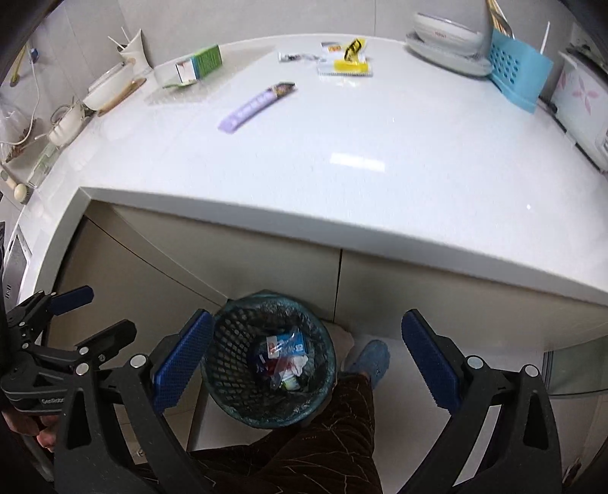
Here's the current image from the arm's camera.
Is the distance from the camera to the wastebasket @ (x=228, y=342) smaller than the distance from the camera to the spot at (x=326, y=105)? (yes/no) no
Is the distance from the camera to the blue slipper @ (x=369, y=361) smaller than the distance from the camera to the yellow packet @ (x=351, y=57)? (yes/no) no
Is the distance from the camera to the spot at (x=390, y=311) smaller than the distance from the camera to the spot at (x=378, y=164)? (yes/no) no
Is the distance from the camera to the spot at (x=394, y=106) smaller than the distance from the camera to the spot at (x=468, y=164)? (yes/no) no
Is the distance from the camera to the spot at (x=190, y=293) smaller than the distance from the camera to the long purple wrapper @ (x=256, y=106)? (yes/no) no
